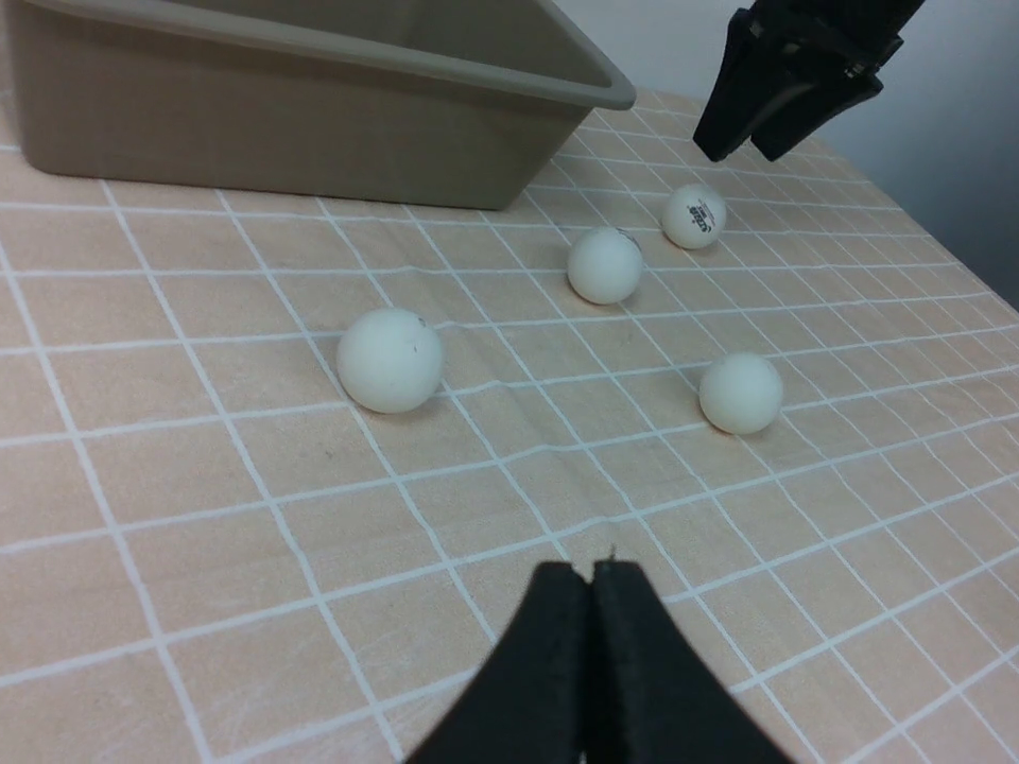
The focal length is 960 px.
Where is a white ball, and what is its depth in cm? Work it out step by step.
Position in the image: (390, 351)
Edges: (353, 324), (427, 398)
Size in pixels = √((427 - 353)² + (398 - 324)²) = 105 px
Actual size ≈ 3.7 cm
Distance = focal length × actual size / size in pixels = 960 × 3.7 / 105 = 33.8 cm
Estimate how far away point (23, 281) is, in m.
0.328
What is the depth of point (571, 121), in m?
0.471
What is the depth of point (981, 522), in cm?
51.0
